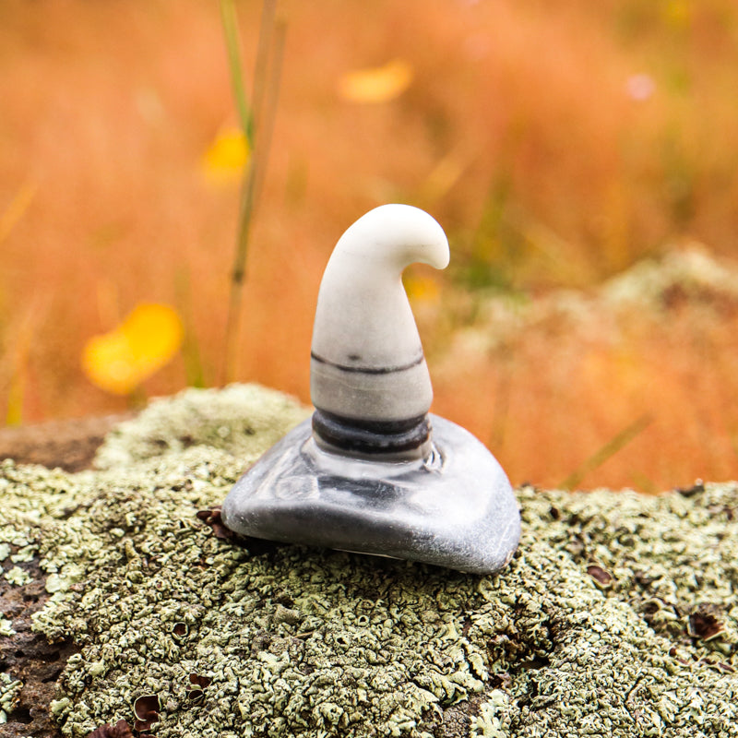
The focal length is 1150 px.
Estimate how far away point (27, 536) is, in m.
0.175
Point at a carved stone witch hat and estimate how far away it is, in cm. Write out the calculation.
Position in the image: (379, 426)
Endpoints: (365, 216), (387, 553)
Apparent span = sqrt((387 - 365)**2 + (553 - 216)**2) = 338 px
True span ~ 4.8 cm
Distance from the camera = focal length * true span / apparent span = 1150 * 4.8 / 338 = 16.3 cm
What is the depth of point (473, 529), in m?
0.163
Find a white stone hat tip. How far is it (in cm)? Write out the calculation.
Position in the image: (374, 317)
Endpoints: (358, 419), (391, 205)
Apparent span = sqrt((391 - 358)**2 + (419 - 205)**2) = 217 px
True span ~ 3.1 cm
Distance from the camera = focal length * true span / apparent span = 1150 * 3.1 / 217 = 16.4 cm
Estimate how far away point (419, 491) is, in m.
0.167
